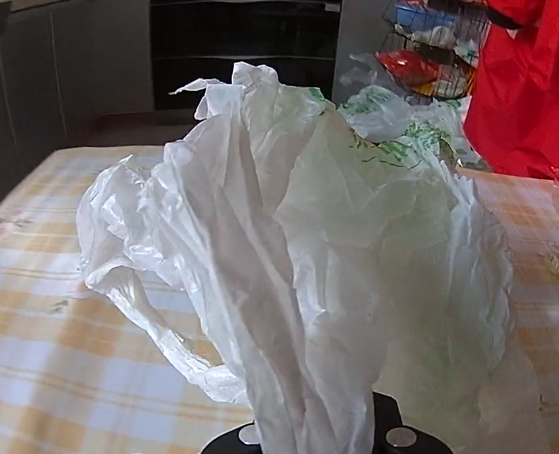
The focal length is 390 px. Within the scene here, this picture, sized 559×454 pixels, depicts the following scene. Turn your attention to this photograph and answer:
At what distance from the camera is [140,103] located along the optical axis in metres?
1.88

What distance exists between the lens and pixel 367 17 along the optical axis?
5.152 feet

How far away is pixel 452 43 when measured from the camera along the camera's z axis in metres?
1.09

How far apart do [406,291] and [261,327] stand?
0.277 feet

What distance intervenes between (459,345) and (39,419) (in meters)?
0.25

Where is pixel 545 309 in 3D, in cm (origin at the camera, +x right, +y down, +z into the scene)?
(23.9, 7.1, 28.3)

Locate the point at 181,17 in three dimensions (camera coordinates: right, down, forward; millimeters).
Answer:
(-495, -1012, 1632)

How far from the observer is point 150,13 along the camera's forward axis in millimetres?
1608

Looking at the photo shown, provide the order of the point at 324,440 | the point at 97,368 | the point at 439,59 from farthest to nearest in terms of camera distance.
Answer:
the point at 439,59 → the point at 97,368 → the point at 324,440

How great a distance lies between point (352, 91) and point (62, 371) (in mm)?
1365

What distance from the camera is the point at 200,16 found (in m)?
1.63

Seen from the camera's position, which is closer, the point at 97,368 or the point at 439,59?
the point at 97,368

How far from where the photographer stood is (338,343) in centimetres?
8.8

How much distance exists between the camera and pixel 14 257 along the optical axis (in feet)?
1.07

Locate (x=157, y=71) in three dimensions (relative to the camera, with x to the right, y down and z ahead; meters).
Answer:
(-0.629, -0.790, 1.792)

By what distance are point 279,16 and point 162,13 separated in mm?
562

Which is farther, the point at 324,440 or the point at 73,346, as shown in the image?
the point at 73,346

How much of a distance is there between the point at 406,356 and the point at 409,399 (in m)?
0.02

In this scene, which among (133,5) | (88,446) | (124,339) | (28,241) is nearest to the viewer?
(88,446)

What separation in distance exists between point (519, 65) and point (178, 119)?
1.66 metres

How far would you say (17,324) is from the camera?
25.9cm

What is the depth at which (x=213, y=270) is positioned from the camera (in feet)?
0.28

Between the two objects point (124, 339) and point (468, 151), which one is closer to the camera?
point (124, 339)
